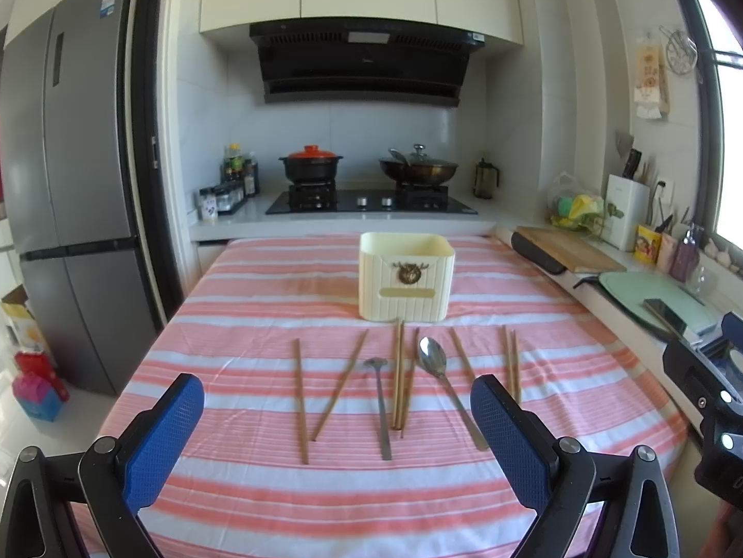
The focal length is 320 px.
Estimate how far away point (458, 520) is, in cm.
22.5
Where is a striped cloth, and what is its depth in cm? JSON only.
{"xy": [348, 531], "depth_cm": 22.7}
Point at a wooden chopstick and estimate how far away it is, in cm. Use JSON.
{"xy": [354, 357], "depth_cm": 46.8}
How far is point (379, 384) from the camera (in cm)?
40.7
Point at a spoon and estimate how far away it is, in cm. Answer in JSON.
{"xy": [431, 355], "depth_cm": 44.3}
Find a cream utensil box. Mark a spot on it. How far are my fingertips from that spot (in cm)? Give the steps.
Where the fingertips would meet: pixel (335, 369), depth ~ 13.1 cm
Cream utensil box: pixel (405, 271), depth ~ 50.8 cm
Ahead = object depth - fingertip depth = 50.8 - 13.1 = 37.7 cm
Right of the fingertips ~ 11.3 cm
Down from the fingertips ~ -5.8 cm
Straight-line distance = sqrt(ahead**2 + right**2 + down**2) = sqrt(37.7**2 + 11.3**2 + (-5.8)**2) = 39.8 cm
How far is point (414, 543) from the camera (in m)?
0.21
